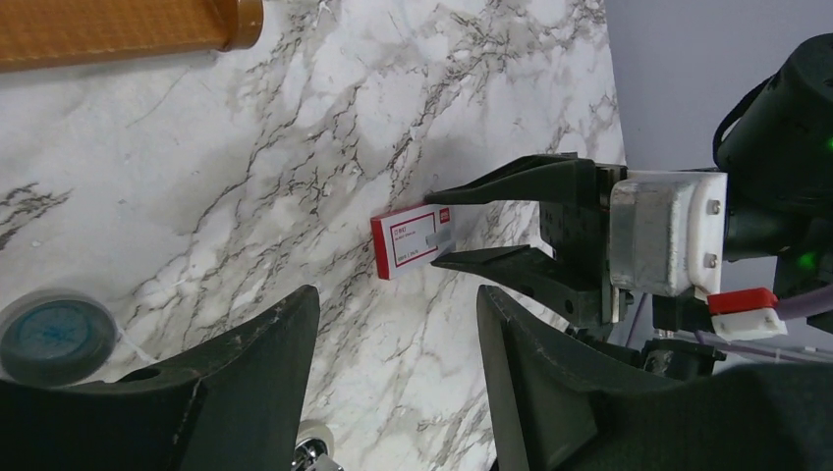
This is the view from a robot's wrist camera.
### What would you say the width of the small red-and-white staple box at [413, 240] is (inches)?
1.6 inches

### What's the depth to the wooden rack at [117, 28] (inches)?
5.5 inches

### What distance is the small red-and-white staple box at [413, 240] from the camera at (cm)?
28.0 centimeters

